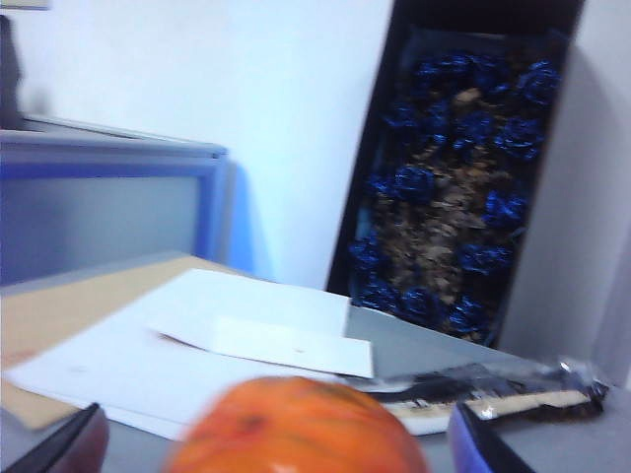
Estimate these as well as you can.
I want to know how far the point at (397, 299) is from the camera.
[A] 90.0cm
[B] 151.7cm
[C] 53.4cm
[C]
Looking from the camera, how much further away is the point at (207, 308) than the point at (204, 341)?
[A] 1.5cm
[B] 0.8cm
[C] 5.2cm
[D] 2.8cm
[C]
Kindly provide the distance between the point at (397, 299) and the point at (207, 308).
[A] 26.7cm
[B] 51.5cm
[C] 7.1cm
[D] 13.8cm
[A]
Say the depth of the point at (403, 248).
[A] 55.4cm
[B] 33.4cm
[A]
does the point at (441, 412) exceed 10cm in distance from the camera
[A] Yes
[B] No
[A]
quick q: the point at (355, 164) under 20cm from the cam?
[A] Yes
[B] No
[B]
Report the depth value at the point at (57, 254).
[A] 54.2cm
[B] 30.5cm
[A]
